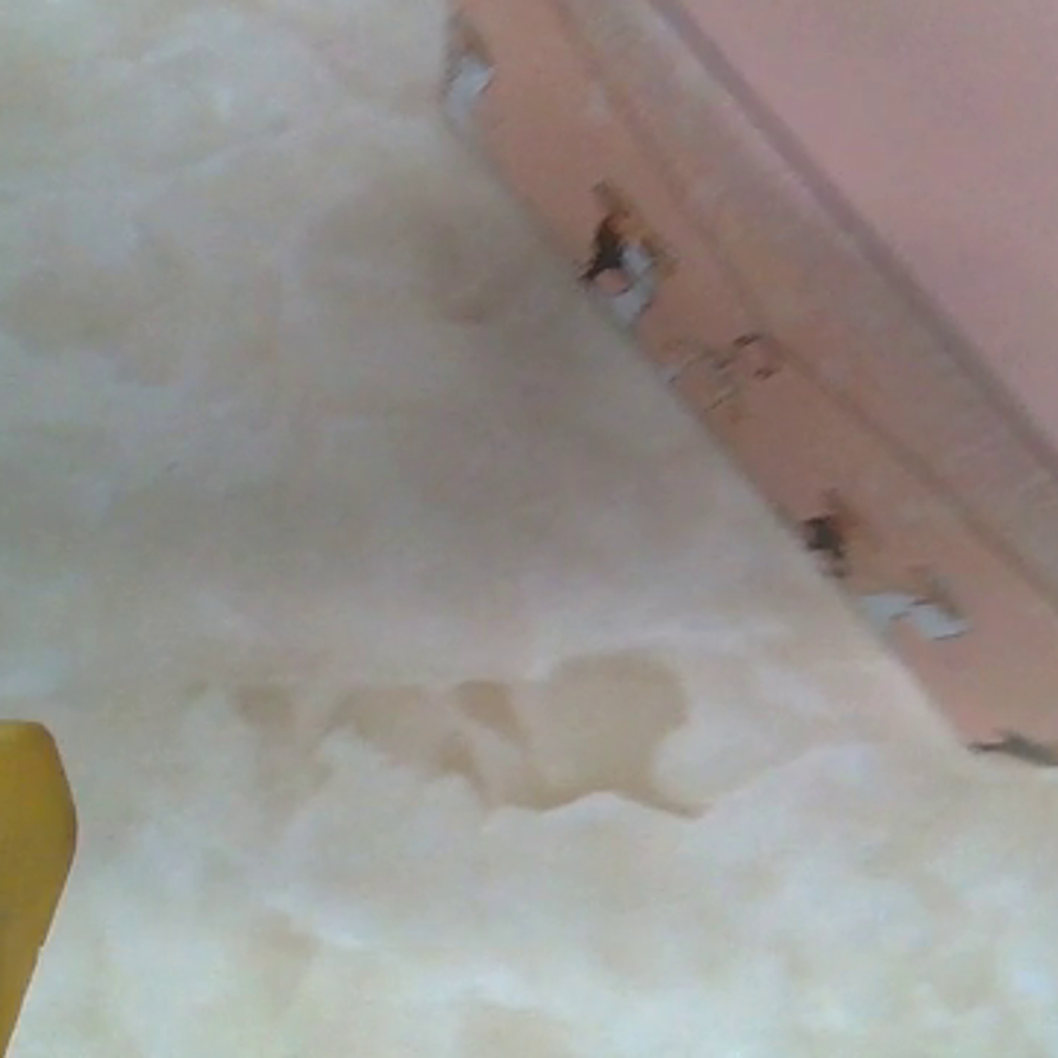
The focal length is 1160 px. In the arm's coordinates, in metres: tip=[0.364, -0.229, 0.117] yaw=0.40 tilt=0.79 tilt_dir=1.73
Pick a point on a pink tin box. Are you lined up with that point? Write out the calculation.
Pink tin box: at (1033, 71)
Where the gripper would land if lowered straight down: (496, 760)
Error right in the picture ≈ 0.056 m
Error up in the picture ≈ 0.085 m
Picture right, in the arm's axes = (cos(yaw), sin(yaw)) = (cos(0.40), sin(0.40)) = (0.921, 0.389)
Picture up, in the arm's axes = (-sin(yaw), cos(yaw)) = (-0.389, 0.921)
Move = error right * picture right + error up * picture up = 0.056 * (0.921, 0.389) + 0.085 * (-0.389, 0.921) = (0.019, 0.100) m
New position = tip + move = (0.364, -0.229) + (0.019, 0.100) = (0.383, -0.129) m
Distance to move = sqrt(0.019^2 + 0.100^2) = 0.102 m
Lined up (within 0.02 m)? 0.102 >= 0.02, so no
